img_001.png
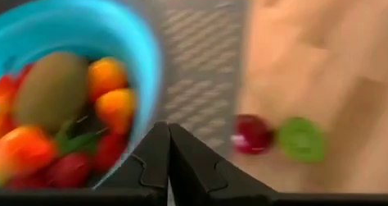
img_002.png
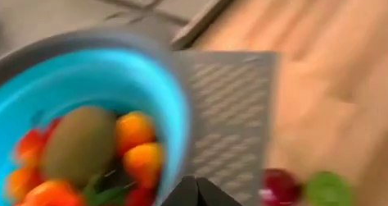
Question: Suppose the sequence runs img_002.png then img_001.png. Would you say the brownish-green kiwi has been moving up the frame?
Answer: yes

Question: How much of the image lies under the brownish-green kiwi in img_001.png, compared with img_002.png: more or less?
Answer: more

